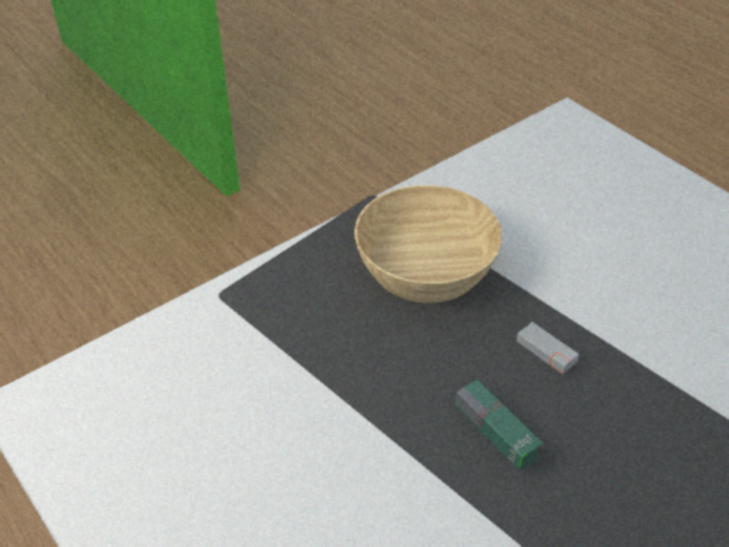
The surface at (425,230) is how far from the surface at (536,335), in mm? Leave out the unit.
185
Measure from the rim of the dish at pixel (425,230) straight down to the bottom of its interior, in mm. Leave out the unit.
38
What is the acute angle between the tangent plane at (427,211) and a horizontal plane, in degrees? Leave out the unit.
65
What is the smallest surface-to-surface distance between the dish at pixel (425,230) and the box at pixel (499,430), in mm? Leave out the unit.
103
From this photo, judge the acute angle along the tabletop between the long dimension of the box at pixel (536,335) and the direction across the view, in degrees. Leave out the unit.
47
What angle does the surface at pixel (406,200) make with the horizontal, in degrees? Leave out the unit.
73
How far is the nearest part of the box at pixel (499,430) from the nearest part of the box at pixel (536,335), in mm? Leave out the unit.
75
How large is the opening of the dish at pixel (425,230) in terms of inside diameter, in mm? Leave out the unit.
144
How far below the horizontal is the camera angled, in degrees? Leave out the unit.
45
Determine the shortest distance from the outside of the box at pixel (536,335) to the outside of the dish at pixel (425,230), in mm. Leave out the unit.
66
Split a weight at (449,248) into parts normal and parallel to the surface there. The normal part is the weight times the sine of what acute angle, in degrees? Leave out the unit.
90
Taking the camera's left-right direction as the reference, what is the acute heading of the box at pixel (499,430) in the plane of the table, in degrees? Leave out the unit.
54
